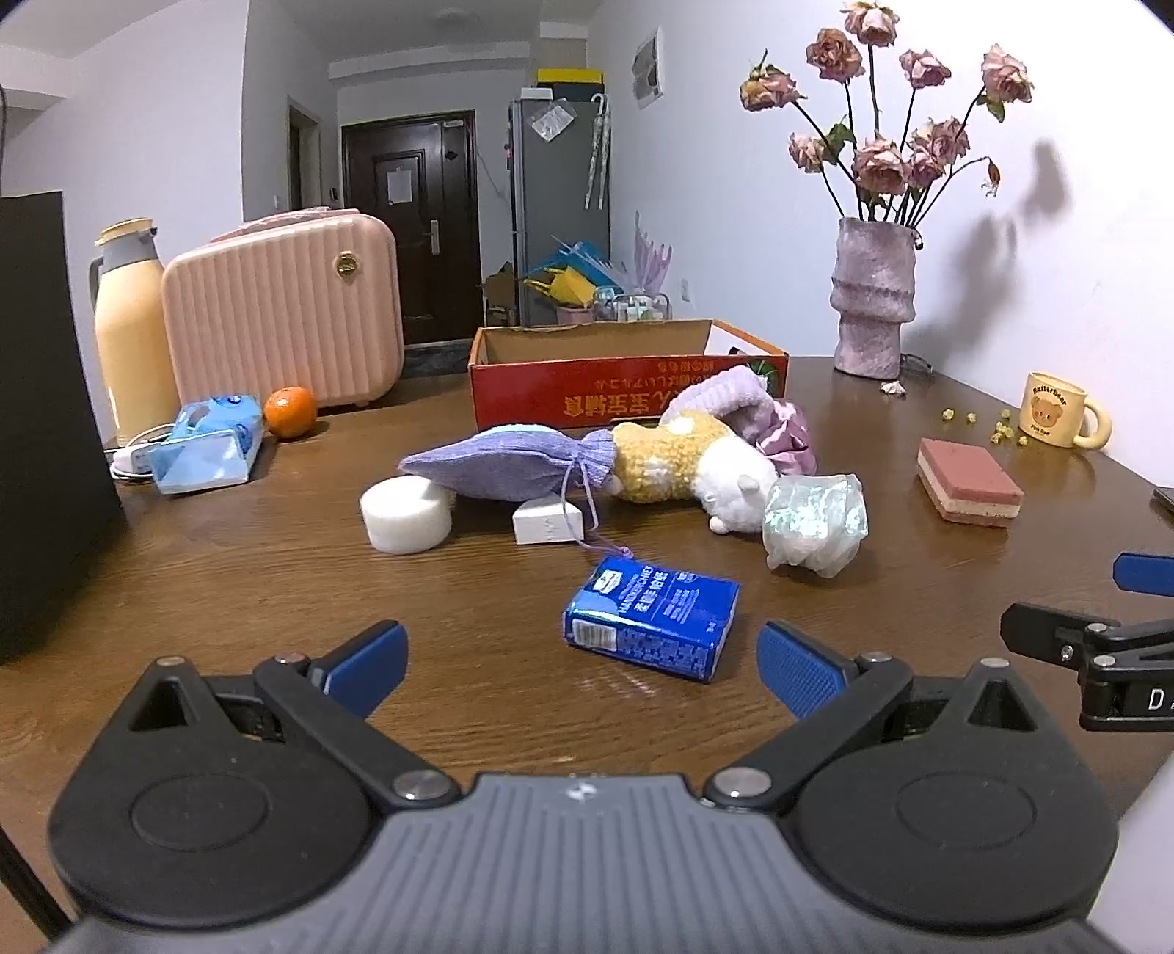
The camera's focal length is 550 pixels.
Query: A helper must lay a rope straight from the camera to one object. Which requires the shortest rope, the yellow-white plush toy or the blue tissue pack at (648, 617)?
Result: the blue tissue pack
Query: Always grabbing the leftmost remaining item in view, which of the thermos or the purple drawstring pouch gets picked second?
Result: the purple drawstring pouch
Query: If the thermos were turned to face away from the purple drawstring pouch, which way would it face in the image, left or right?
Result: left
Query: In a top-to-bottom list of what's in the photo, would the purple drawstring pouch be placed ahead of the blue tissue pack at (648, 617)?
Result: yes
